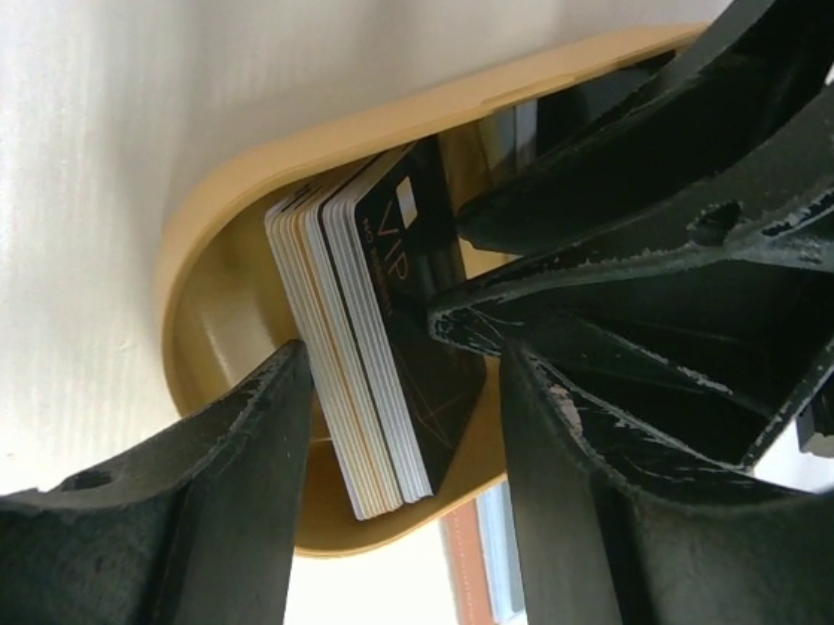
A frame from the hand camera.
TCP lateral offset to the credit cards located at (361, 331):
left by 0.9 cm
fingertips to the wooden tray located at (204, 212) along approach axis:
1.5 cm
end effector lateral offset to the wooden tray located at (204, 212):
left by 4.2 cm
